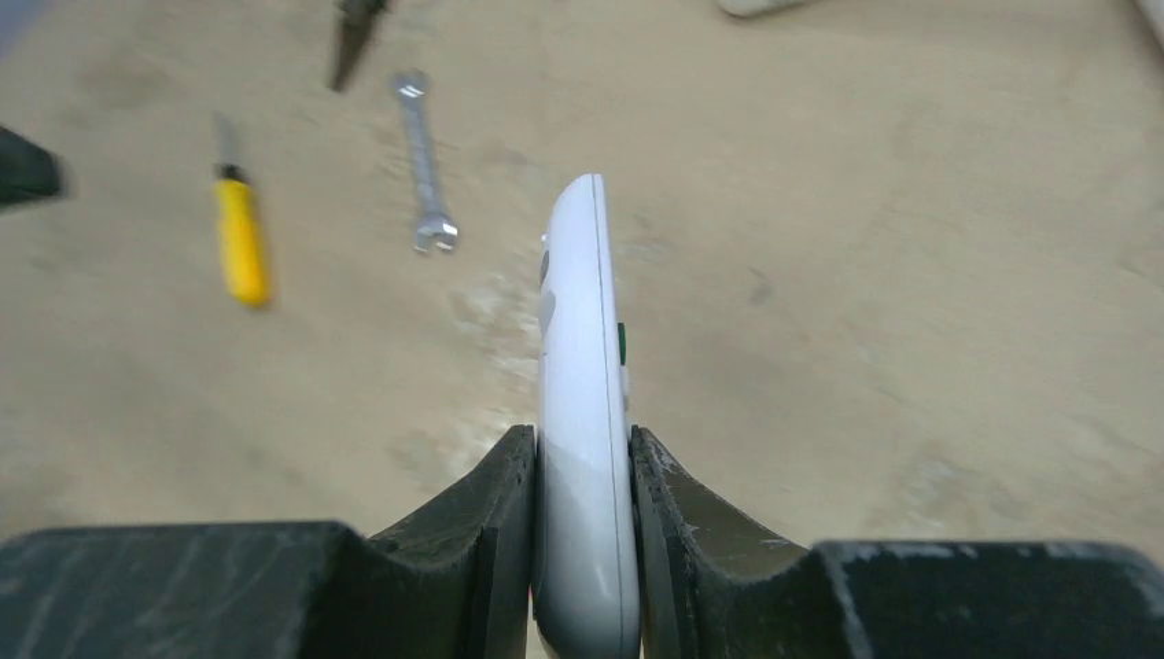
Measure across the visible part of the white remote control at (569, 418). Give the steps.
Actual size ≈ 2.0 cm
Edges: (538, 420), (627, 415)
Size in the image = √((627 − 538)² + (420 − 415)²) = 89 px
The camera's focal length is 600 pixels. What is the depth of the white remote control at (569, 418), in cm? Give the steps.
Distance = focal length × actual size ÷ size in the image = 600 × 2.0 ÷ 89 = 13.5 cm
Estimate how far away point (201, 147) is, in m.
0.395
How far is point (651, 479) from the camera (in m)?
0.105
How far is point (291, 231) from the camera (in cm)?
35.5
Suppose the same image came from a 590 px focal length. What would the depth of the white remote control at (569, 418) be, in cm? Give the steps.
Distance = focal length × actual size ÷ size in the image = 590 × 2.0 ÷ 89 = 13.3 cm
